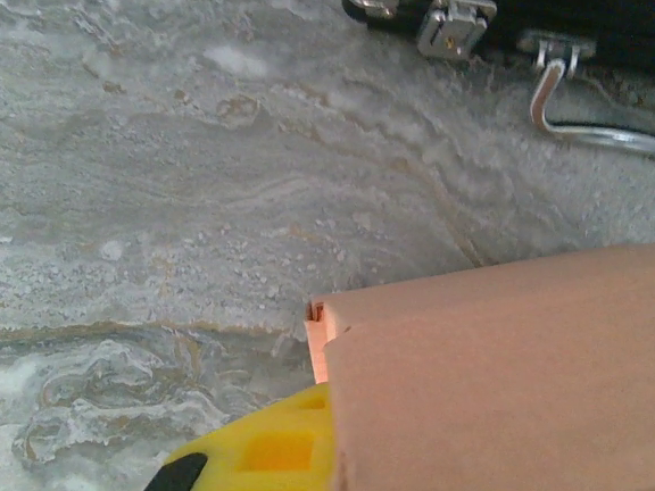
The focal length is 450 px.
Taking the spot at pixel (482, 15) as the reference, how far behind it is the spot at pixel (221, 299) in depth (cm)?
approximately 4.0 centimeters
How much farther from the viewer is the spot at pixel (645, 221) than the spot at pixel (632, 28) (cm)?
approximately 4.5 centimeters
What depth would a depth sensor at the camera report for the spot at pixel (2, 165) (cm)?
approximately 22.6 centimeters
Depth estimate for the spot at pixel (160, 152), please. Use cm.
approximately 22.6 centimeters
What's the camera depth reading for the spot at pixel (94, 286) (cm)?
approximately 22.4 centimeters
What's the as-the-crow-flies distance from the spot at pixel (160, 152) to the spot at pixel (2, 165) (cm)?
approximately 7.9 centimeters
